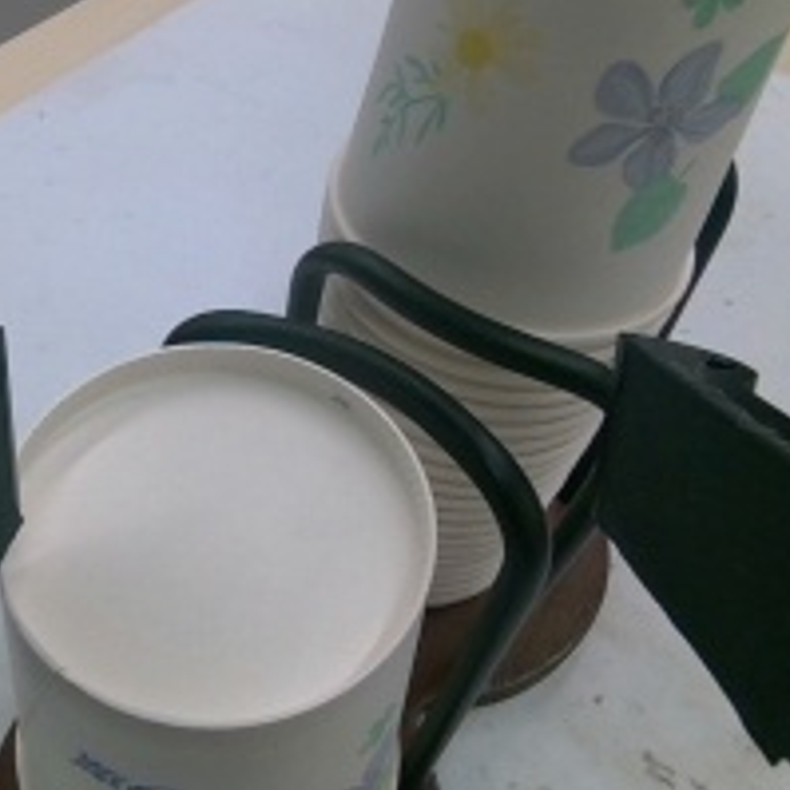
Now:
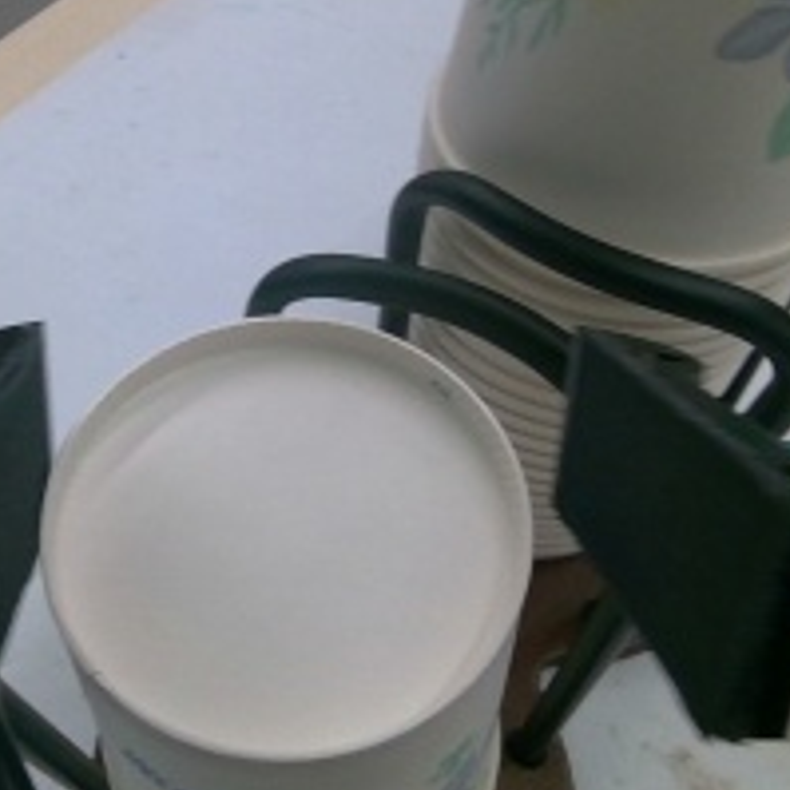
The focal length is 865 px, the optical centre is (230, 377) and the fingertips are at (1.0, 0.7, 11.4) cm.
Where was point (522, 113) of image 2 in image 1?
[409, 196]
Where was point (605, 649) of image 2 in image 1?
[464, 697]
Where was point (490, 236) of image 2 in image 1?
[380, 302]
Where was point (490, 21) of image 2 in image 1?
[383, 115]
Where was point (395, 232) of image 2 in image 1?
[295, 294]
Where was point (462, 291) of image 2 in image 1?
[355, 349]
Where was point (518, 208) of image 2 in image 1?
[404, 279]
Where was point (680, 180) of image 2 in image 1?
[540, 264]
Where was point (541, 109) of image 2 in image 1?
[426, 194]
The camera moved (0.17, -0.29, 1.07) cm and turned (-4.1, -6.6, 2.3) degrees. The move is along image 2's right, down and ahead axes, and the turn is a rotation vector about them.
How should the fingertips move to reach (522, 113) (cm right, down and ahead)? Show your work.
Same point in image 1: (409, 196)
Lens distortion: small, but the parallax is too slight for a reliable depth
Estimated depth ~ 12.6 cm
Right of the camera = (x - centre x) * depth / focal length = (522 - 230) * 12.6 / 865 = 4.3 cm
Down from the camera = (y - centre y) * depth / focal length = (113 - 377) * 12.6 / 865 = -3.8 cm
From the fingertips = (right, down, depth) - fingertips = (4.3, -3.8, 12.6) - (1.0, 0.7, 11.4) = (3.3, -4.5, 1.2) cm
Between the fingers? no
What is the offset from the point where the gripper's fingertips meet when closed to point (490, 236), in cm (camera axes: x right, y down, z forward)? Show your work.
Same point in image 1: (380, 302)
Lens distortion: small
Without the rotation = (380, 302) rotated by (4.1, 6.6, -2.3) degrees = (483, 228)
Parallax in y = 228 - 236 = -8 px, too small to triangulate
Estimated depth ~ 14.1 cm
Right of the camera = (x - centre x) * depth / focal length = (490 - 230) * 14.1 / 865 = 4.2 cm
Down from the camera = (y - centre y) * depth / focal length = (236 - 377) * 14.1 / 865 = -2.3 cm
From the fingertips = (right, down, depth) - fingertips = (4.2, -2.3, 14.1) - (1.0, 0.7, 11.4) = (3.2, -3.0, 2.7) cm
Between the fingers? no
